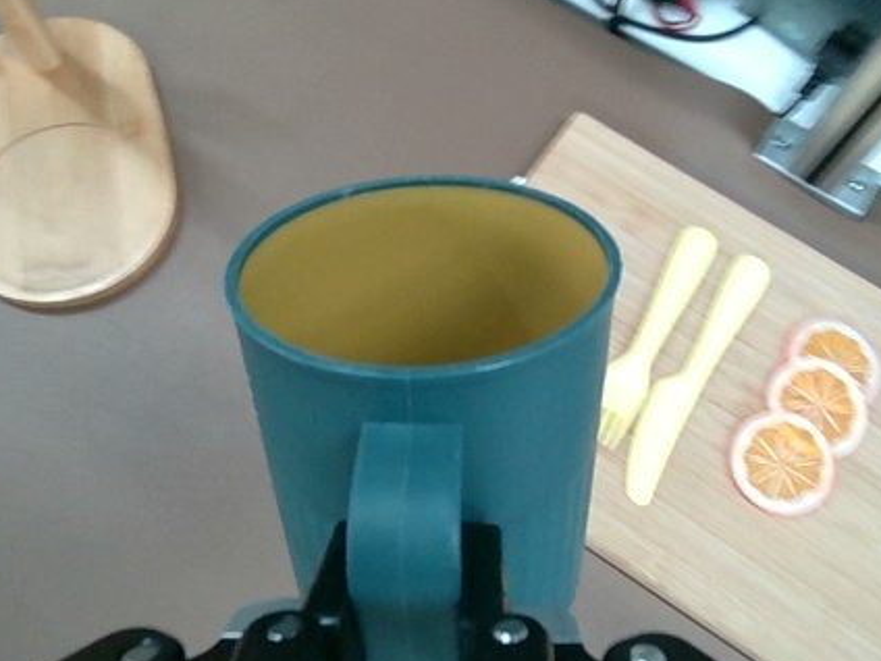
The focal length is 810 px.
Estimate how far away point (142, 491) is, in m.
0.448
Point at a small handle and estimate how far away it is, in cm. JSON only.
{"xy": [692, 256], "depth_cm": 50.0}
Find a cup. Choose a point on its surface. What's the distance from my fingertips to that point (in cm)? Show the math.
Where the fingertips would meet: at (415, 602), depth ≈ 16.4 cm
Cup: at (424, 319), depth ≈ 19.9 cm
Forward = object depth − fingertip depth = 19.9 − 16.4 = 3.5 cm
Right of the fingertips ≈ 0.0 cm
Down from the fingertips ≈ -5.7 cm
Straight-line distance = √(forward² + right² + down²) = √(3.5² + 0.0² + (-5.7)²) = 6.7 cm
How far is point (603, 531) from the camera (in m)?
0.441
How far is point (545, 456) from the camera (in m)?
0.150
